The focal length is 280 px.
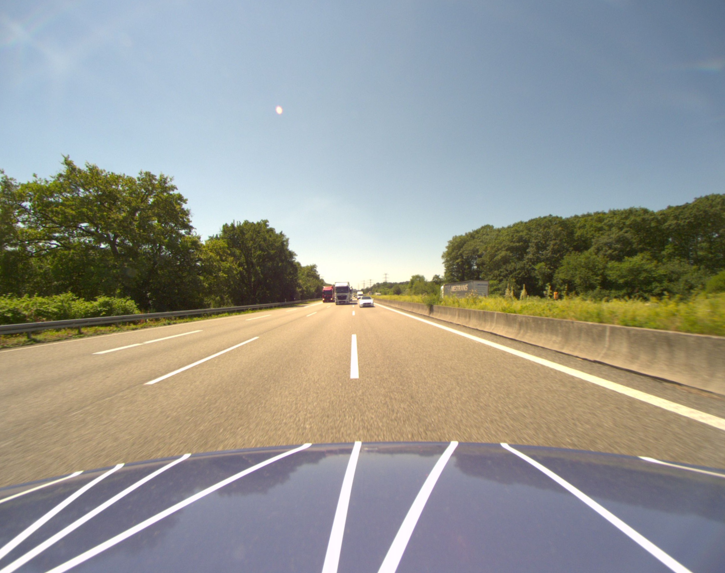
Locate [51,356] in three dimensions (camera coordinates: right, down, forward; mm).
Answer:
(-9747, 2207, 8637)

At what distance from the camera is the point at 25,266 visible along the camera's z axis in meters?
26.3

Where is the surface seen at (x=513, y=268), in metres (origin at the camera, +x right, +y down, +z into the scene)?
(40.72, -4.71, 78.05)

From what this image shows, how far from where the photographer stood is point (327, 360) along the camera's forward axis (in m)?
7.29

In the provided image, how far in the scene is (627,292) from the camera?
6018cm

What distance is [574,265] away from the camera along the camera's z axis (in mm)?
67235

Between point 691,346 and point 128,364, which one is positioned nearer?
point 691,346

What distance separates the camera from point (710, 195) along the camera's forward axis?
260ft

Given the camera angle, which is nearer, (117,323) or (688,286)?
(117,323)

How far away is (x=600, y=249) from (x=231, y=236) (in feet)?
281

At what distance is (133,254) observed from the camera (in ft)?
81.1

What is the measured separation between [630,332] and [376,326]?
34.1ft

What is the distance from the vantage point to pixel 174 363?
7378mm

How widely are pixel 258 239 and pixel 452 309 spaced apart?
38.8m

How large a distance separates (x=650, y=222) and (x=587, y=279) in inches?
1255

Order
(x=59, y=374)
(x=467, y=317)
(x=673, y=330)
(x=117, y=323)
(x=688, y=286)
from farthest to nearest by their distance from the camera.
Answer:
(x=688, y=286) > (x=117, y=323) > (x=467, y=317) > (x=59, y=374) > (x=673, y=330)

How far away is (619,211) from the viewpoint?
7855 centimetres

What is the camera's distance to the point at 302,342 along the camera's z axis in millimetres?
10157

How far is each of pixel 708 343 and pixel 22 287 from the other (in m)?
42.7

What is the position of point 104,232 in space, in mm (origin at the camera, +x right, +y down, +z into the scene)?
(-23999, -4983, 26256)

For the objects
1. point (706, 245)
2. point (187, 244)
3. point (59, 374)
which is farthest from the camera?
point (706, 245)

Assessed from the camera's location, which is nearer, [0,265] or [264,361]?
[264,361]

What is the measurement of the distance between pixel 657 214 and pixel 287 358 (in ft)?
342
